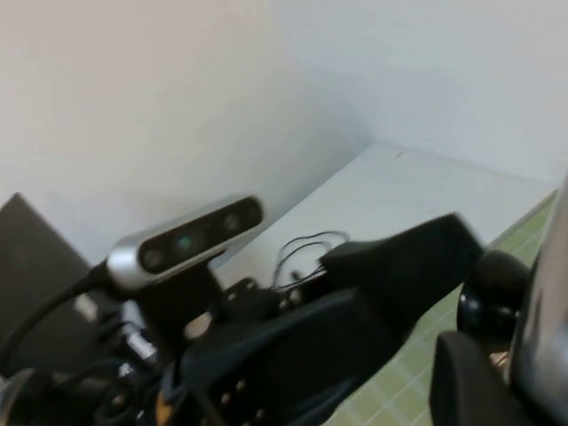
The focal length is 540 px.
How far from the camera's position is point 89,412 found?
32.9 cm

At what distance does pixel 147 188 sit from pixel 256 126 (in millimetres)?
274

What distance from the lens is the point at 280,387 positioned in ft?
0.596

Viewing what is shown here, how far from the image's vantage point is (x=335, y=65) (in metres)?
1.074

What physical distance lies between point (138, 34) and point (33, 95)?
23.2cm

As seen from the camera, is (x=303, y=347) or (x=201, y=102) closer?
(x=303, y=347)

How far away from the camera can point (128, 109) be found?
3.595 ft

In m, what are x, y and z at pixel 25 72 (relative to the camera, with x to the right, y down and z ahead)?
(-0.483, -0.287, 1.021)

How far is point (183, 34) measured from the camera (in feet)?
3.574

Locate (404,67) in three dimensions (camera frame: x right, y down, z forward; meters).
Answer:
(0.193, -0.249, 0.855)

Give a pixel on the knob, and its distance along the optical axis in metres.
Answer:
[493, 293], 0.155 metres

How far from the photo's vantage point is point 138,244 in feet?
0.830

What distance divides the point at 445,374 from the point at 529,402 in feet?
0.068

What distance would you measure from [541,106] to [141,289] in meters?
0.571

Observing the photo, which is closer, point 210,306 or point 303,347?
point 303,347

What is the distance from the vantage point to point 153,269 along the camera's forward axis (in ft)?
0.825

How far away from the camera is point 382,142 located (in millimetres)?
1138

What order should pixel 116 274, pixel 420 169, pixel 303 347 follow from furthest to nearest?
pixel 420 169 > pixel 116 274 > pixel 303 347
